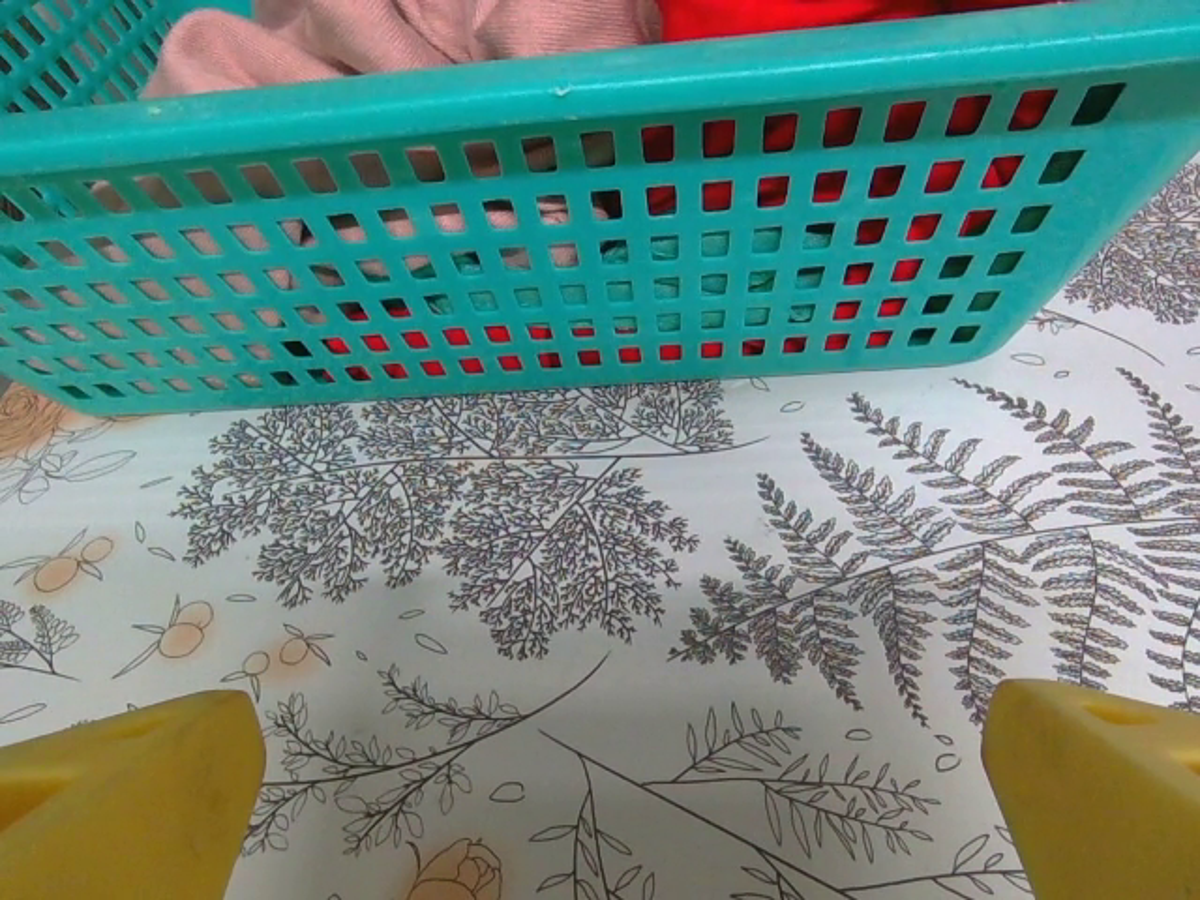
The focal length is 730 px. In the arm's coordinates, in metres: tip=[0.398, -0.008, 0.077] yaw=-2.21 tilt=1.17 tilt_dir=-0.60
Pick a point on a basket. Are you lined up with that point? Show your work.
Basket: pixel (563, 244)
Spot straight below the gripper: (651, 835)
Gap right in the picture: about -0.009 m
Gap up in the picture: about 0.094 m
Picture right, in the arm's axes = (cos(yaw), sin(yaw)) = (cos(-2.21), sin(-2.21)) = (-0.597, -0.803)
Picture up, in the arm's axes = (-sin(yaw), cos(yaw)) = (0.803, -0.597)
Move = gap right * picture right + gap up * picture up = -0.009 * (-0.597, -0.803) + 0.094 * (0.803, -0.597) = (0.081, -0.049) m
Target = tip + move = (0.398, -0.008) + (0.081, -0.049) = (0.479, -0.057) m
Length of the move = sqrt(0.081^2 + (-0.049)^2) = 0.095 m
Lined up (within 0.02 m)? 0.095 >= 0.02, so no
